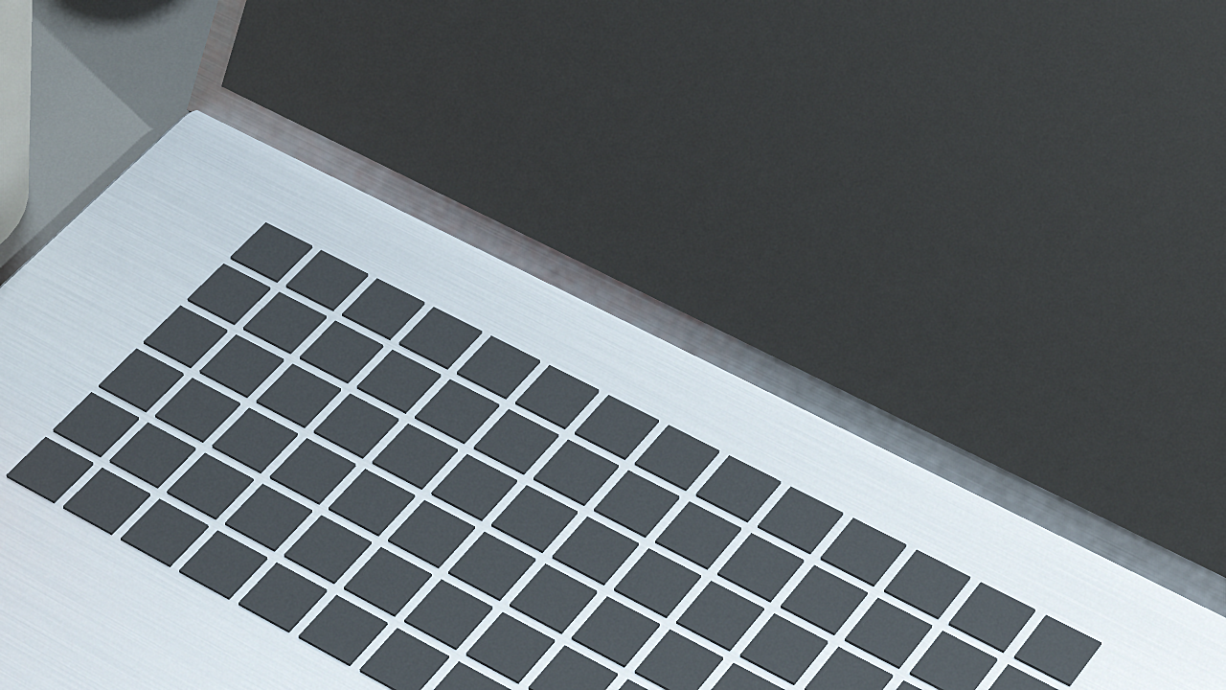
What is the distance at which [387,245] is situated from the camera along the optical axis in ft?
3.543

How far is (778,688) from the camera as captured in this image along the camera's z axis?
38.40 inches

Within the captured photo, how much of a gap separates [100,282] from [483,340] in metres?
0.107

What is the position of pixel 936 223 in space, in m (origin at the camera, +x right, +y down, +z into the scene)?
(0.083, -0.031, 1.013)

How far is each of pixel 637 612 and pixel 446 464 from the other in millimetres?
71

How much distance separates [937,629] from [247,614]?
6.84 inches

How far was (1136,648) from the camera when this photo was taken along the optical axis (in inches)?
38.80

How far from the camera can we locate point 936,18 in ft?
3.293

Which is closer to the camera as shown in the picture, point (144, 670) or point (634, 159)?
point (144, 670)

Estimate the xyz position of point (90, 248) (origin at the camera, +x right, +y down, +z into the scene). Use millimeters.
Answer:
(-143, -26, 1079)

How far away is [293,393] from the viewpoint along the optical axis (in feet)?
3.417

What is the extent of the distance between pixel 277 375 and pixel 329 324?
23mm

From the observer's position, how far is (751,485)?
3.348ft

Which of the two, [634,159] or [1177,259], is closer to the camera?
[1177,259]

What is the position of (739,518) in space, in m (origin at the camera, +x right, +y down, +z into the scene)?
(0.033, 0.045, 1.014)

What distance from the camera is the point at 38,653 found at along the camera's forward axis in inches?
38.73

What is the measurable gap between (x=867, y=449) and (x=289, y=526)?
0.152m

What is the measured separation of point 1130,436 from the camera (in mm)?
996

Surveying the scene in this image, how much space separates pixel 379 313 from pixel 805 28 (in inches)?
5.54

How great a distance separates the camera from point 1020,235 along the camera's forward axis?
3.287 ft
